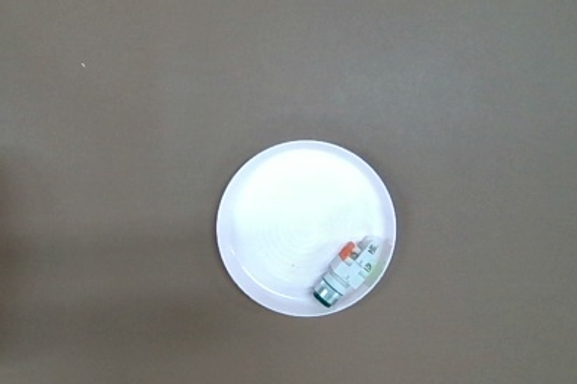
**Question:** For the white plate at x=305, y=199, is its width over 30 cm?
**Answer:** Nope

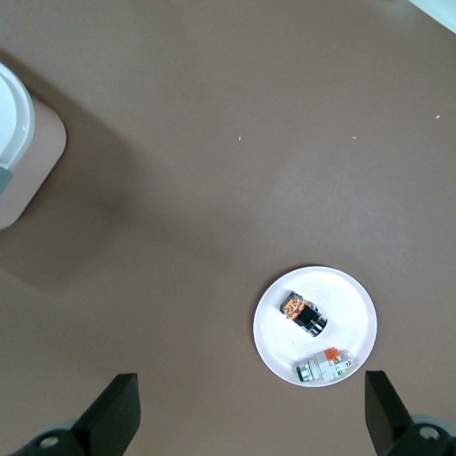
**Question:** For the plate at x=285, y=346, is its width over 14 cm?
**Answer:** Yep

